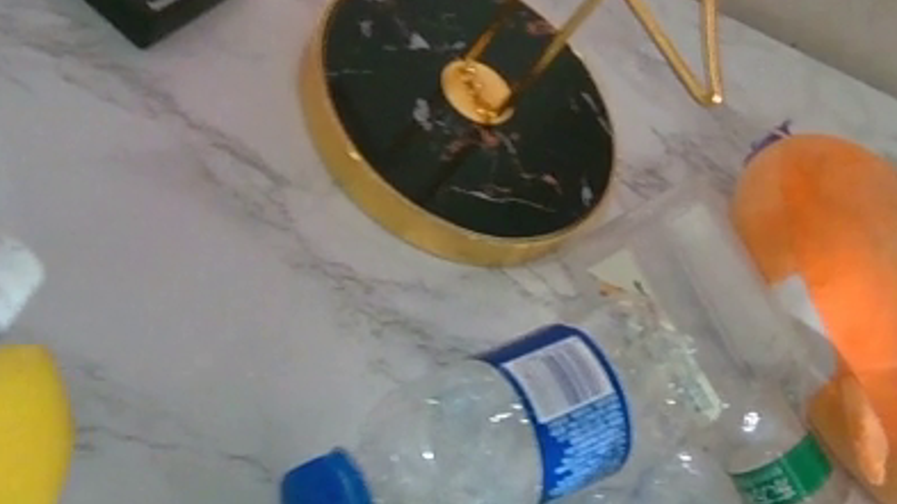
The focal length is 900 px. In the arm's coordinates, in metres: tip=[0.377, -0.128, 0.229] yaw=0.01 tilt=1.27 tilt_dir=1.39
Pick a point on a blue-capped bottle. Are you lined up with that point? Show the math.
Blue-capped bottle: at (464, 445)
Spot straight below the gripper: below the image
Error right in the image ≈ 0.081 m
Error up in the image ≈ 0.063 m
Image right, in the arm's axes = (cos(yaw), sin(yaw)) = (cos(0.01), sin(0.01)) = (1.000, 0.010)
Image up, in the arm's axes = (-sin(yaw), cos(yaw)) = (-0.010, 1.000)
Move = error right × image right + error up × image up = 0.081 × (1.000, 0.010) + 0.063 × (-0.010, 1.000) = (0.080, 0.064) m
New position = tip + move = (0.377, -0.128) + (0.080, 0.064) = (0.457, -0.064) m
Length of the move = √(0.080² + 0.064²) = 0.102 m
Lined up (within 0.02 m)? 0.102 ≥ 0.02, so no
